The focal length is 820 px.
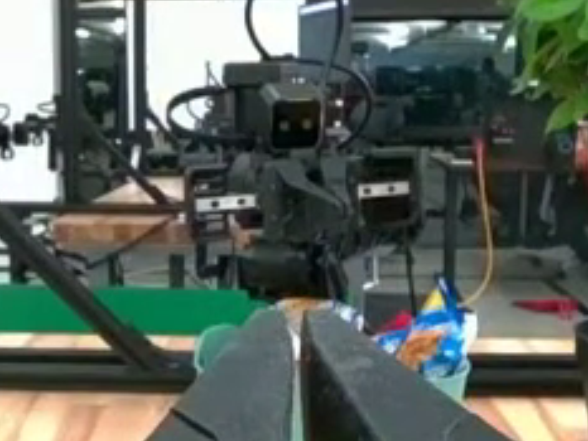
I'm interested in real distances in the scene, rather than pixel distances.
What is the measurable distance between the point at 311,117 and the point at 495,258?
361.2 centimetres

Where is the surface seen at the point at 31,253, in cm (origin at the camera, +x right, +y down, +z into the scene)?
(-24.0, 3.0, 74.1)

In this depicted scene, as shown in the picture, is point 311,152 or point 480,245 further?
point 480,245

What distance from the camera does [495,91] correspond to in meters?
3.649

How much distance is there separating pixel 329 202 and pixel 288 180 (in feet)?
0.121

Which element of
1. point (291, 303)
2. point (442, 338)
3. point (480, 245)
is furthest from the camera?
point (480, 245)

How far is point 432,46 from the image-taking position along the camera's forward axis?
3.607 metres

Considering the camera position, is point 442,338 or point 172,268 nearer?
point 442,338

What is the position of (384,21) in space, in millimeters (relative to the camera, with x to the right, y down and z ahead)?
(384, -858, 3590)

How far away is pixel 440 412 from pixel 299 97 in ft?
1.880

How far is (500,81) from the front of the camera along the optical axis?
143.50 inches

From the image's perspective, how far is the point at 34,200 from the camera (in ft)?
6.980

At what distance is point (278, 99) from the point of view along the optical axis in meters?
0.634

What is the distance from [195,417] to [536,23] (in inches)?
21.07

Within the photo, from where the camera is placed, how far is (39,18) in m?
3.319

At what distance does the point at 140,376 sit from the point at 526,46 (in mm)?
439

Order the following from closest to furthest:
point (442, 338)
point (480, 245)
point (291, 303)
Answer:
point (442, 338) < point (291, 303) < point (480, 245)

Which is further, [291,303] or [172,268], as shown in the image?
[172,268]

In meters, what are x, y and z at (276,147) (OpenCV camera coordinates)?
(-0.015, -0.057, 0.646)

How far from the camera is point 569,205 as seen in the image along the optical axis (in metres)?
3.956

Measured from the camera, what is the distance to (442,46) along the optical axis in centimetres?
361.0

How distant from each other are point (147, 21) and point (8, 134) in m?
1.525

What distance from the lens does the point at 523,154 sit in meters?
3.704
